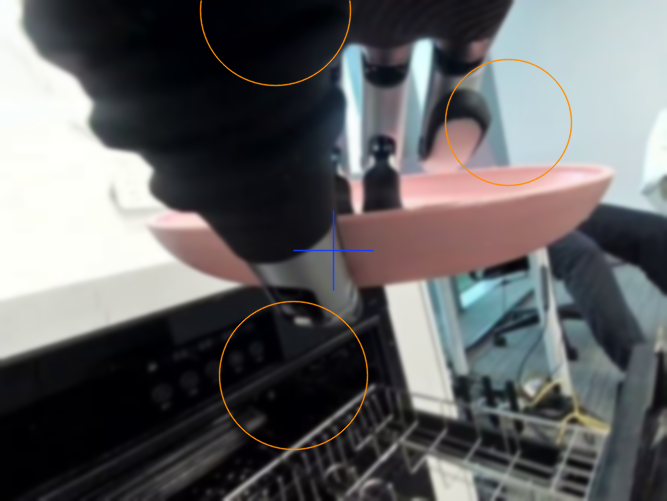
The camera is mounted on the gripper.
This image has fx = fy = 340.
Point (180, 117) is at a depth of 4.7 cm.
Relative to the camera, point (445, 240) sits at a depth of 8.7 cm.
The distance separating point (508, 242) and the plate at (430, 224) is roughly 2.3 cm.
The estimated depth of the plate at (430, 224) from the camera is 8.4 cm.
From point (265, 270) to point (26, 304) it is 24.5 cm.
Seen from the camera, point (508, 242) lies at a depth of 9.0 cm.
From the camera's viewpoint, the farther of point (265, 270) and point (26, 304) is point (26, 304).
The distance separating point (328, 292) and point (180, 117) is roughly 5.3 cm.
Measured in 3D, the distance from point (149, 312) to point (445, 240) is 26.4 cm.
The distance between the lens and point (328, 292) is 8.7 cm.
